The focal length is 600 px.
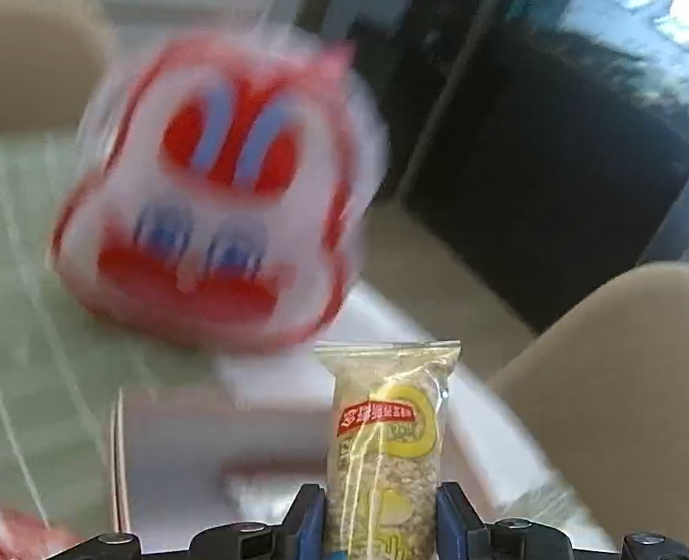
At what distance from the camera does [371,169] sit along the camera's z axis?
1.282ft

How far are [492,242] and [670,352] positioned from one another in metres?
1.71

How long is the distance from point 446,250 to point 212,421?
7.433 ft

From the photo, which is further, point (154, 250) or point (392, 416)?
point (154, 250)

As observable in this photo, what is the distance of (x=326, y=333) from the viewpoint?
18.40 inches

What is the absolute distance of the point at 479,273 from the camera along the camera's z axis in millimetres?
2379

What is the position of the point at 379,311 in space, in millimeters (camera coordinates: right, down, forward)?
(29, 26, 504)

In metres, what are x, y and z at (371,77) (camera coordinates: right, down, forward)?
(0.098, -0.779, 2.226)

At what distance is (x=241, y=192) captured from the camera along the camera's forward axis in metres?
0.36

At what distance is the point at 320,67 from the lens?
34.9 cm

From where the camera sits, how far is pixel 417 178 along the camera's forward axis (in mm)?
2575

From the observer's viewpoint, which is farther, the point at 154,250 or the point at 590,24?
the point at 590,24

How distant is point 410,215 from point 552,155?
0.76m

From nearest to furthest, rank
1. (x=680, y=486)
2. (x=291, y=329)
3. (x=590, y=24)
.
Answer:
1. (x=291, y=329)
2. (x=680, y=486)
3. (x=590, y=24)

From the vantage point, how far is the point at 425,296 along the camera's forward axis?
7.167 feet

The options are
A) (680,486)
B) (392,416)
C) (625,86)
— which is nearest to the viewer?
(392,416)

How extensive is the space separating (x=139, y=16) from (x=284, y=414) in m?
1.15

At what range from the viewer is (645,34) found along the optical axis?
6.098 ft

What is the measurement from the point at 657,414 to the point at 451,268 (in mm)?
1787

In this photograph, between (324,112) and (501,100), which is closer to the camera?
(324,112)

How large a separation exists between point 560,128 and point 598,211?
32.9 centimetres

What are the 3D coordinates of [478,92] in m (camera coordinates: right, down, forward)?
(0.512, -0.742, 2.250)

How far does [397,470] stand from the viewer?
139 mm
